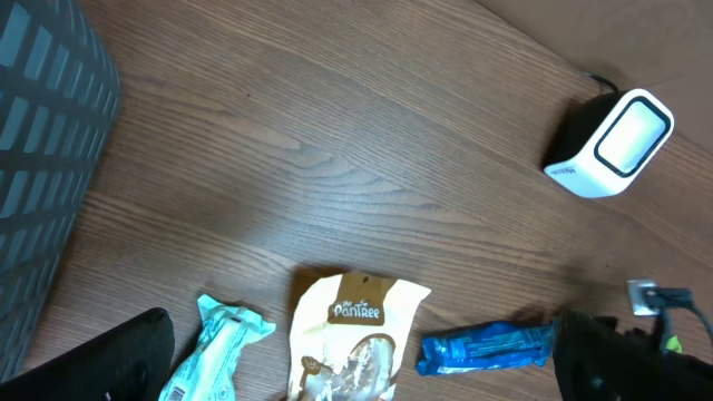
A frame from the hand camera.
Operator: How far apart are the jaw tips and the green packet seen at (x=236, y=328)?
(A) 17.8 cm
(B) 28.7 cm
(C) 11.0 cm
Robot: B
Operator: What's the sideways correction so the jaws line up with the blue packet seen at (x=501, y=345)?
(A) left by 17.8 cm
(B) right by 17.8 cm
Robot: B
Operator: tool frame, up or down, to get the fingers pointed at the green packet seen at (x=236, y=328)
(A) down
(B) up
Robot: A
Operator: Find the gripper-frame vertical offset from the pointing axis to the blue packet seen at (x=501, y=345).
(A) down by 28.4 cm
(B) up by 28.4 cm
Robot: A
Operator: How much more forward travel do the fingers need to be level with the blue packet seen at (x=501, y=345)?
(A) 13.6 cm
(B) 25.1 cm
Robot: B
